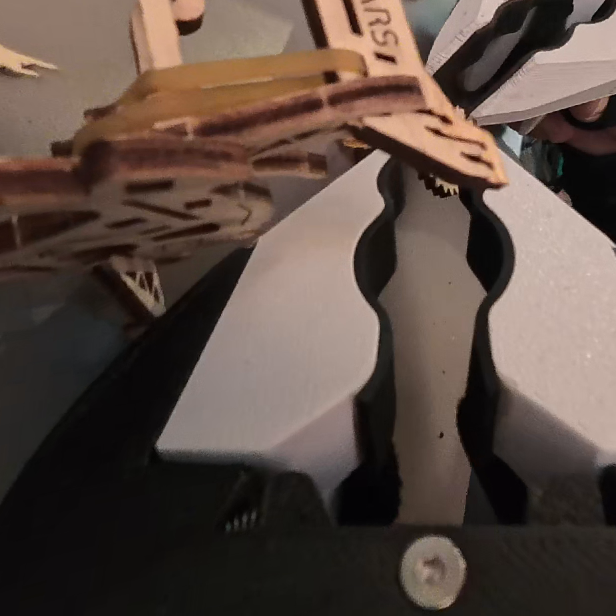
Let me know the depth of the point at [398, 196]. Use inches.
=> I'd estimate 4.8 in.
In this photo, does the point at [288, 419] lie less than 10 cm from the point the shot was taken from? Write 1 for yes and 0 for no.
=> 1
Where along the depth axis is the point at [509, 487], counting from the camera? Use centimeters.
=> 23.4 cm or so.
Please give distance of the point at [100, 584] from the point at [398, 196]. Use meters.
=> 0.088 m or so.
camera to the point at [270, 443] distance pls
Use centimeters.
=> It's 7.1 cm away.
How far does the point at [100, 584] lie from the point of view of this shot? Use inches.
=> It's roughly 2.5 in from the lens.
